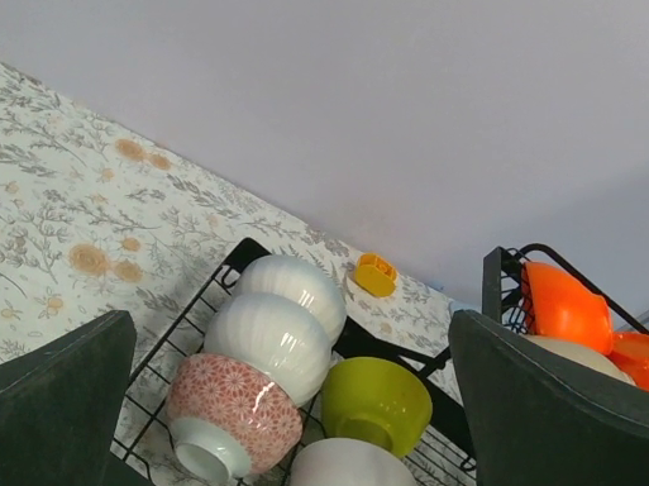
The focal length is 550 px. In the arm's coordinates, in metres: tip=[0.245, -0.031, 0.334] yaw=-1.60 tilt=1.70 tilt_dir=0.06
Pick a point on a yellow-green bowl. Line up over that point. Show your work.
Yellow-green bowl: at (376, 398)
Going straight down, the gripper lands: below the image
Offset right in the image ≈ 0.239 m
Offset up in the image ≈ 0.190 m
Image right, in the arm's axes = (cos(yaw), sin(yaw)) = (cos(-1.60), sin(-1.60)) = (-0.029, -1.000)
Image up, in the arm's axes = (-sin(yaw), cos(yaw)) = (1.000, -0.029)
Move = offset right * image right + offset up * image up = 0.239 * (-0.029, -1.000) + 0.190 * (1.000, -0.029) = (0.183, -0.245) m
Goal = tip + move = (0.245, -0.031) + (0.183, -0.245) = (0.428, -0.276) m
Length of the move = sqrt(0.183^2 + (-0.245)^2) = 0.306 m
Lined up already (within 0.02 m)? 0.306 >= 0.02, so no
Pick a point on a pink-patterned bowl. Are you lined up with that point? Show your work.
Pink-patterned bowl: at (230, 411)
Going straight down, the gripper lands: below the image
Offset right in the image ≈ 0.088 m
Offset up in the image ≈ 0.118 m
Image right, in the arm's axes = (cos(yaw), sin(yaw)) = (cos(-1.60), sin(-1.60)) = (-0.029, -1.000)
Image up, in the arm's axes = (-sin(yaw), cos(yaw)) = (1.000, -0.029)
Move = offset right * image right + offset up * image up = 0.088 * (-0.029, -1.000) + 0.118 * (1.000, -0.029) = (0.115, -0.091) m
Goal = tip + move = (0.245, -0.031) + (0.115, -0.091) = (0.360, -0.122) m
Length of the move = sqrt(0.115^2 + (-0.091)^2) = 0.147 m
Lined up (within 0.02 m)? 0.147 >= 0.02, so no
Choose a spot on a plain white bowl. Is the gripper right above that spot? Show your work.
Plain white bowl: at (278, 275)
Going straight down, the gripper lands: below the image
Offset right in the image ≈ 0.118 m
Offset up in the image ≈ 0.271 m
Image right, in the arm's axes = (cos(yaw), sin(yaw)) = (cos(-1.60), sin(-1.60)) = (-0.029, -1.000)
Image up, in the arm's axes = (-sin(yaw), cos(yaw)) = (1.000, -0.029)
Move = offset right * image right + offset up * image up = 0.118 * (-0.029, -1.000) + 0.271 * (1.000, -0.029) = (0.268, -0.126) m
Goal = tip + move = (0.245, -0.031) + (0.268, -0.126) = (0.513, -0.157) m
Length of the move = sqrt(0.268^2 + (-0.126)^2) = 0.296 m
Lined up (within 0.02 m)? 0.296 >= 0.02, so no
